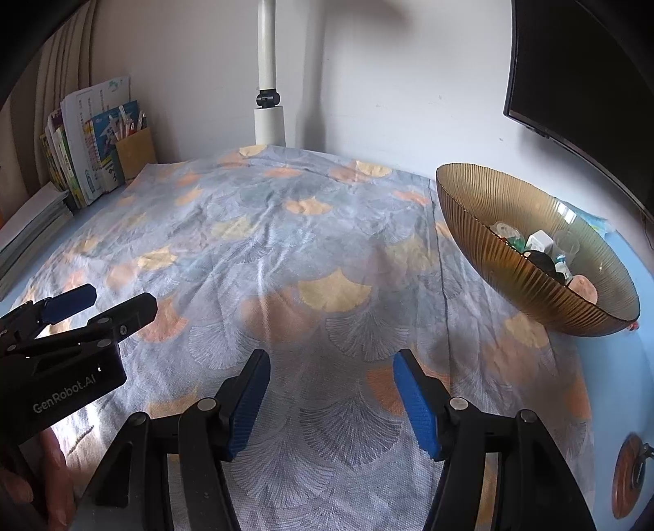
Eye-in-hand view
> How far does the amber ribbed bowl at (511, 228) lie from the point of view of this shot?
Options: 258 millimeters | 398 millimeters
258 millimeters
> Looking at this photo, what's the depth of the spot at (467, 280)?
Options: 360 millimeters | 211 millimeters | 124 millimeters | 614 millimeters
211 millimeters
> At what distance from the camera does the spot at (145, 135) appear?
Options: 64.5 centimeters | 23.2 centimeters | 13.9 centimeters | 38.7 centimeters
38.7 centimeters
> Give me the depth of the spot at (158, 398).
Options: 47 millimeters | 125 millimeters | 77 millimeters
125 millimeters
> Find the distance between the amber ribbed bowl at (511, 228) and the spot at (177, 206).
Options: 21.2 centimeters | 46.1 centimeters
46.1 centimeters
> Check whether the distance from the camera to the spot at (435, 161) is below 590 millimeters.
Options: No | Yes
Yes
